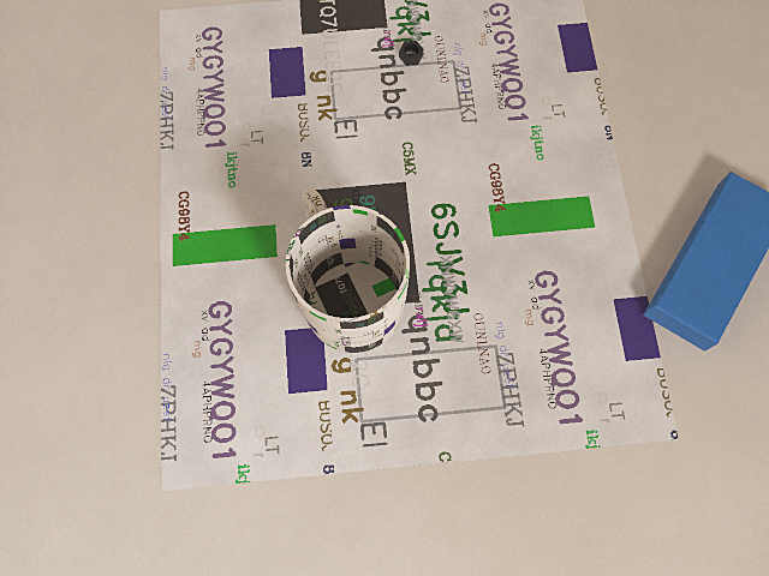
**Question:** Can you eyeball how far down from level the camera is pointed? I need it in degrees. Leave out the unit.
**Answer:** 72

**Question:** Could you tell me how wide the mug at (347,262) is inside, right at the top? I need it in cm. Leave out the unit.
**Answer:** 7

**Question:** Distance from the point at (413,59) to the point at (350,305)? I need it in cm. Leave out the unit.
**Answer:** 20

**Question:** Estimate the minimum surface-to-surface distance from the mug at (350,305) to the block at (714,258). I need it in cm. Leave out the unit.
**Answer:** 16

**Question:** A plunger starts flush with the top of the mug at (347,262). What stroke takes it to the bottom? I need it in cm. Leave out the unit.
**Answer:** 8

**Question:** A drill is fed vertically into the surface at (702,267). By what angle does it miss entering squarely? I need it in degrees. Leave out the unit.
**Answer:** 0

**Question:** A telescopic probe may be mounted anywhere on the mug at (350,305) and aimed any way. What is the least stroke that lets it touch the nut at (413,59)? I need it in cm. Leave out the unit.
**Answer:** 15

